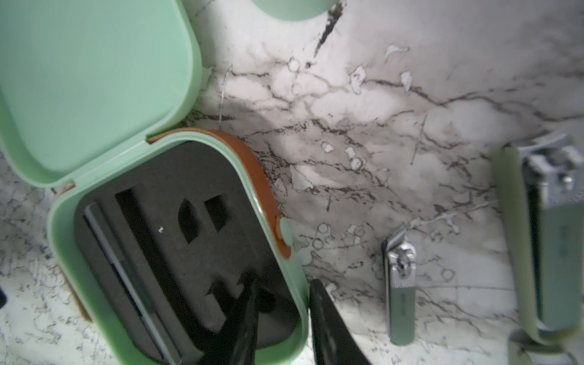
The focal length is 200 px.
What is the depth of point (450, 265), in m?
0.093
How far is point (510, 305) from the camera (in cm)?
9.3
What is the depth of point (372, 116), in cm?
8.6
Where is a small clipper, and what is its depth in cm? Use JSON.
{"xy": [400, 284], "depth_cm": 8.8}
